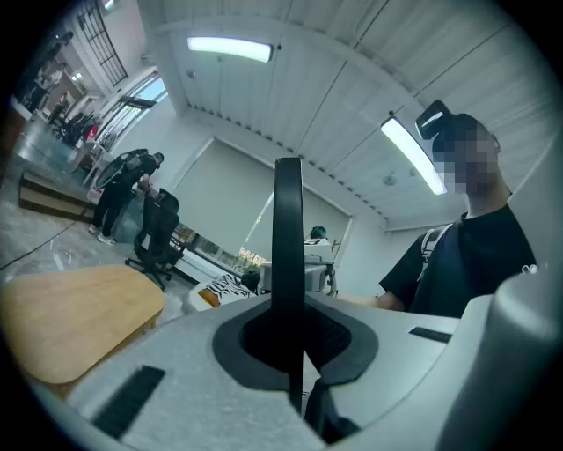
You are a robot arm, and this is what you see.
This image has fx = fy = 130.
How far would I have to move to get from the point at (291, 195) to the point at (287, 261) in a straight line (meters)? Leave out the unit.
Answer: 0.04
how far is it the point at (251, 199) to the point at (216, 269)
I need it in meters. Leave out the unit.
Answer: 1.35
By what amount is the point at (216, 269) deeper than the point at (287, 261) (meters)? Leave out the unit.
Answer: 1.87
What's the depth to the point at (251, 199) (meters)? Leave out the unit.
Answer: 2.39
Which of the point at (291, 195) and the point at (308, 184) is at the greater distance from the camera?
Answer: point at (308, 184)
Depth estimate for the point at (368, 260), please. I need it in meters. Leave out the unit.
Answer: 2.59
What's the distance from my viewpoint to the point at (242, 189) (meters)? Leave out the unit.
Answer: 2.37
